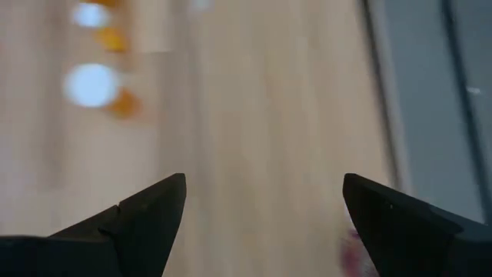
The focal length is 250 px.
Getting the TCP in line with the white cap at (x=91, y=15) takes 21.3 cm left and 9.6 cm up.
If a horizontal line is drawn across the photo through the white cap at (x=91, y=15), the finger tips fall below it.
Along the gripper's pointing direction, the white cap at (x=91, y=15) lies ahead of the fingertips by 26.4 cm.
